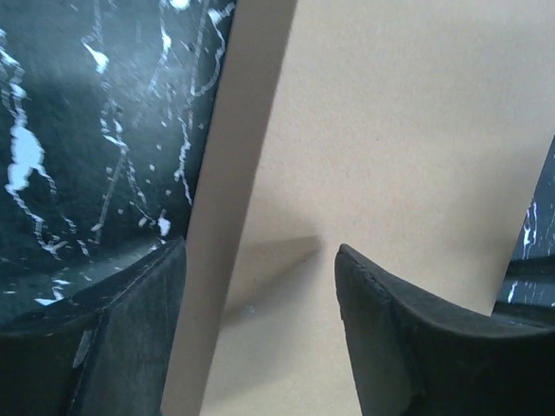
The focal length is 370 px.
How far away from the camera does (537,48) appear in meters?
0.195

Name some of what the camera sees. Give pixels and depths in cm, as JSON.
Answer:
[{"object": "box", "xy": [412, 117], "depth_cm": 16.5}]

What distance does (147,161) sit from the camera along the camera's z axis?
0.581 ft

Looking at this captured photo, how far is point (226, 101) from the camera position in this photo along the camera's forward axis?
0.171m

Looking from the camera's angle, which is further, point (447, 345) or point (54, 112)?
point (54, 112)

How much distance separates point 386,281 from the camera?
102 millimetres

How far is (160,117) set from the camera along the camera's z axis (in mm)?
175

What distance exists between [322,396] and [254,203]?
107mm

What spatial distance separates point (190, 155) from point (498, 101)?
158 mm

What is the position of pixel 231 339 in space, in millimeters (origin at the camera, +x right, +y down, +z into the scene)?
(-19, 53, 150)

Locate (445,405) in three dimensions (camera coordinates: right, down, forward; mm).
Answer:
(29, 34, 64)

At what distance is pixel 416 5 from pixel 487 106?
6.7cm

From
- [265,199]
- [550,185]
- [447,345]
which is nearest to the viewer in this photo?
[447,345]

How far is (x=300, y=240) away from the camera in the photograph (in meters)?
0.153

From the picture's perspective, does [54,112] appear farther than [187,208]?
No

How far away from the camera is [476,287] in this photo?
8.65 inches

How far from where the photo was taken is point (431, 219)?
186mm

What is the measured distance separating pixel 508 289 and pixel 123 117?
0.367 m
